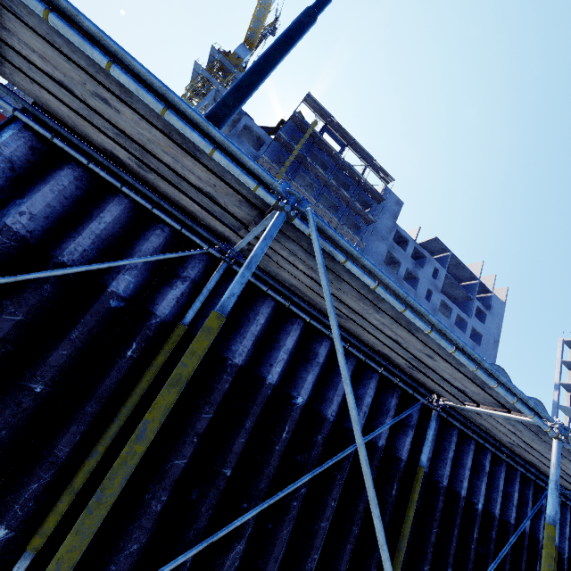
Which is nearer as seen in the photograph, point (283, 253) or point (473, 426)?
point (283, 253)

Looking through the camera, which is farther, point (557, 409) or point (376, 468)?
point (557, 409)

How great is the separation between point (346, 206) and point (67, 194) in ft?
120

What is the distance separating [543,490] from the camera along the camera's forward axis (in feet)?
18.8

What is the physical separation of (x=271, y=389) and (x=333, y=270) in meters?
1.71

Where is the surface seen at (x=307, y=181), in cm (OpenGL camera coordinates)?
(277, 1317, -3619)

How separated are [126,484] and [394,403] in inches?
140

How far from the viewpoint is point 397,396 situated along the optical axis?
436 cm

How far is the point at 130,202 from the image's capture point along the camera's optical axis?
310 cm

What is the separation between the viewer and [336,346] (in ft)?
6.53

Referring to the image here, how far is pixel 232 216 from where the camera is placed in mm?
2783

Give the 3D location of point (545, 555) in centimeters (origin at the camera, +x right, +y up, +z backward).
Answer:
(253, -263, -278)

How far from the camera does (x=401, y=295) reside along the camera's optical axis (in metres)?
2.44

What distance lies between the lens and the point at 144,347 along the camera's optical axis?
2.93m

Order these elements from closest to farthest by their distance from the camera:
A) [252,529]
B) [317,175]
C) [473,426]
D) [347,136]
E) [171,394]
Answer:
[171,394]
[252,529]
[473,426]
[317,175]
[347,136]

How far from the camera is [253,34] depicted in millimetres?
46688

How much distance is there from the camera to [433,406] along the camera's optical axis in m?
4.48

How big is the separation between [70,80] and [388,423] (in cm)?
511

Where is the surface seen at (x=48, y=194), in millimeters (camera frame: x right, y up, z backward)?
(-2287, 883, -2756)

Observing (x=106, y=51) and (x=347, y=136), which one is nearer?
(x=106, y=51)

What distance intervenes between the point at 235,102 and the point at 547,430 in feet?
20.2

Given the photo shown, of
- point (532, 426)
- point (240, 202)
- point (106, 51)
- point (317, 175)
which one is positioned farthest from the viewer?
point (317, 175)

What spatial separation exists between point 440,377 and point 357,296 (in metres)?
1.92
